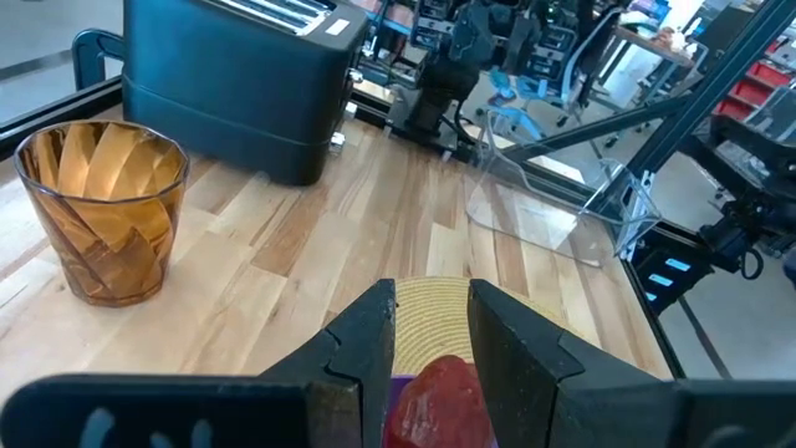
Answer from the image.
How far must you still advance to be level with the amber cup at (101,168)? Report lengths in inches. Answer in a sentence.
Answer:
Only counting the approach direction, the amber cup at (101,168) is forward of the fingertip plane by 7.6 inches.
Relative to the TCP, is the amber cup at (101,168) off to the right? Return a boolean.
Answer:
False
